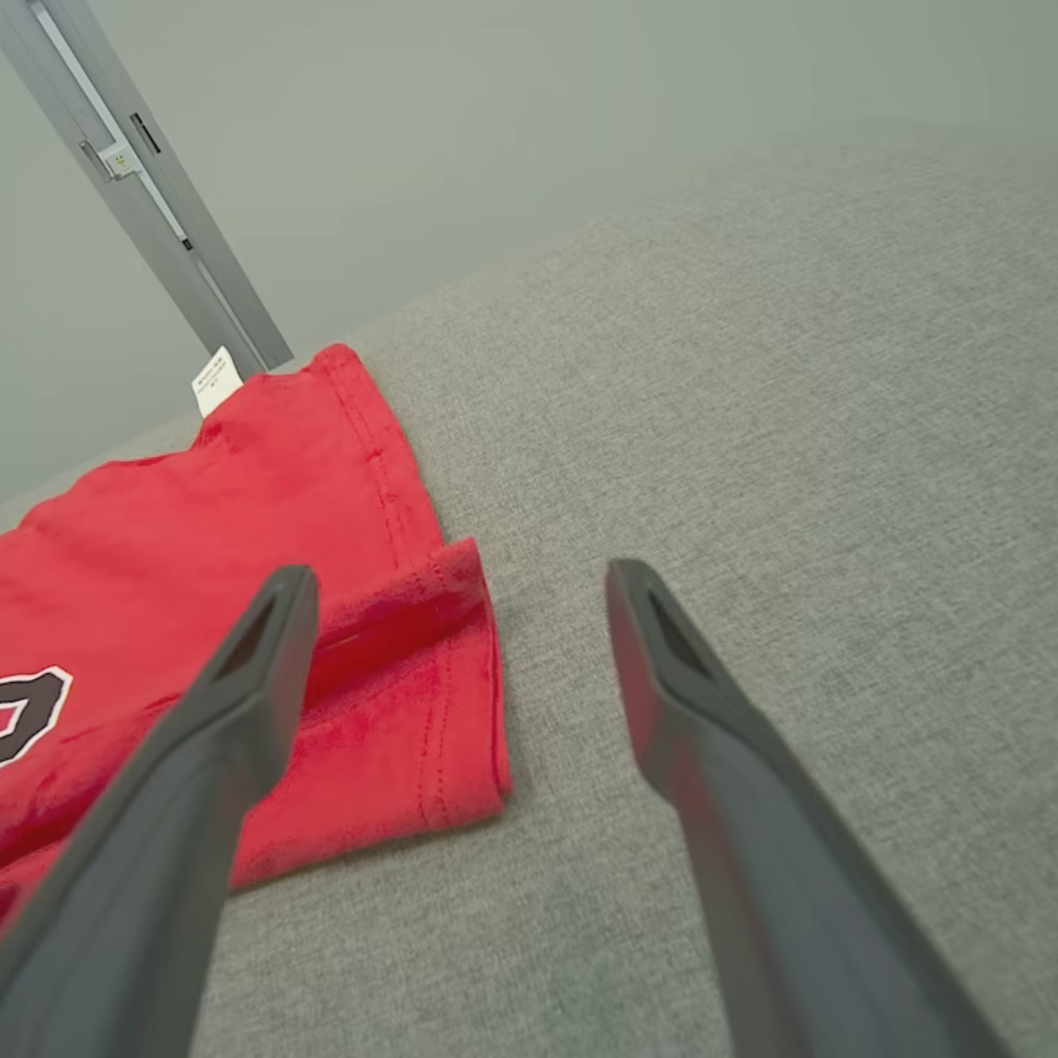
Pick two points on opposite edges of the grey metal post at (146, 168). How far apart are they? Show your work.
Real size ≈ 7.6 cm
Edges: (103, 198), (172, 152)
Size in the image = √((172 − 103)² + (198 − 152)²) = 83 px
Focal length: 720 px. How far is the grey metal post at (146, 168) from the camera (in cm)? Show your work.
Depth = focal length × real size / size in the image = 720 × 7.6 / 83 = 65.9 cm
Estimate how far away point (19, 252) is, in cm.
65.8
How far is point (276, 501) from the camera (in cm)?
28.9
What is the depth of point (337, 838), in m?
0.169
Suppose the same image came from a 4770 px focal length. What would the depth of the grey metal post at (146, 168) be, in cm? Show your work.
Depth = focal length × real size / size in the image = 4770 × 7.6 / 83 = 436.8 cm
